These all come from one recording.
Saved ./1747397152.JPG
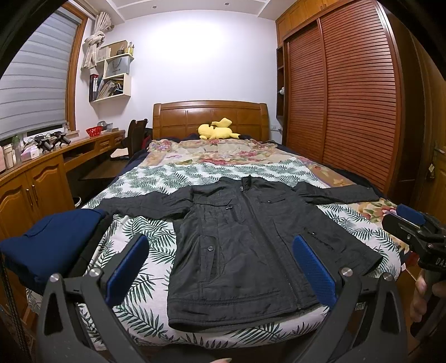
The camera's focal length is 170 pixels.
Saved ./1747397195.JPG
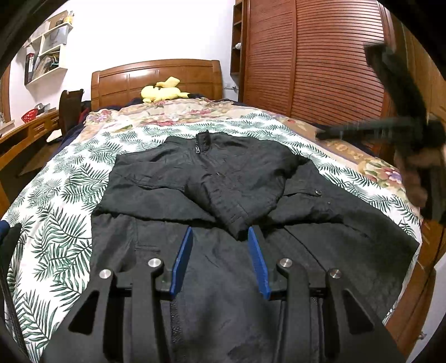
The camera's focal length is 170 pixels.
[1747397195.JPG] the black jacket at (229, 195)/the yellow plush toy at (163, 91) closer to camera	the black jacket
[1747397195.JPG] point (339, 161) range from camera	49.2cm
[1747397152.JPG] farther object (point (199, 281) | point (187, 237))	point (187, 237)
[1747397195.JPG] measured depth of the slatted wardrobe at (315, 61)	72.6cm
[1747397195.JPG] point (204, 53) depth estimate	152.9cm
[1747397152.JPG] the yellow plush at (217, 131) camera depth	183.1cm
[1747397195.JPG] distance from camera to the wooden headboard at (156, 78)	140.2cm
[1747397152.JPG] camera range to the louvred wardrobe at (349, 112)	84.1cm
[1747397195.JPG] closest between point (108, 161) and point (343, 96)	point (108, 161)
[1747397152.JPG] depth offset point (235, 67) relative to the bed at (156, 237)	138.2cm
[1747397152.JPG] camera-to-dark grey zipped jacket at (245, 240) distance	42.8cm
